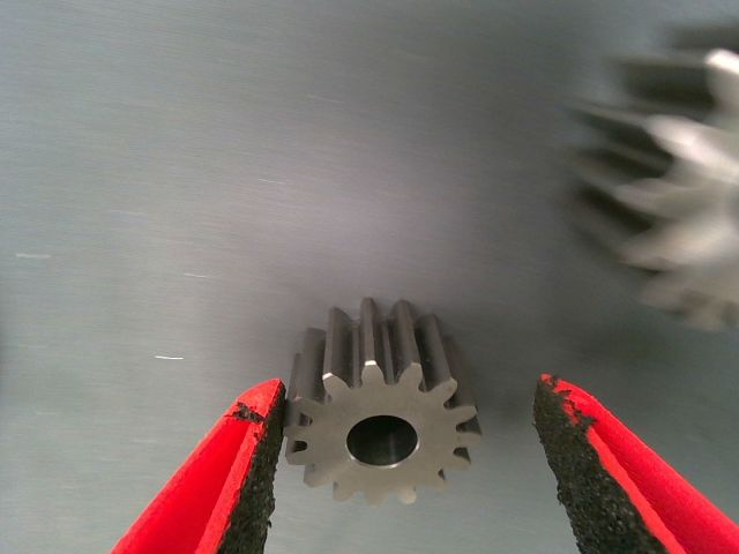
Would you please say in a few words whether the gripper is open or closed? The gripper is open.
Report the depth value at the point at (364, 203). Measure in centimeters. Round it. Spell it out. Nine centimetres.
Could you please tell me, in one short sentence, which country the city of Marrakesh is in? Marrakesh is in Morocco.
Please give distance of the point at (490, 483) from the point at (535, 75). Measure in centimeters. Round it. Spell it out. Twelve centimetres.
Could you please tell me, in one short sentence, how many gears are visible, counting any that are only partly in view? There are two gears visible.
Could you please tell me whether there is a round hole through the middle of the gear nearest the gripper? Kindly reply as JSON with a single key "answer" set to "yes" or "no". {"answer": "yes"}
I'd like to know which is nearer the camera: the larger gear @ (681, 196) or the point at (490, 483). The larger gear @ (681, 196).
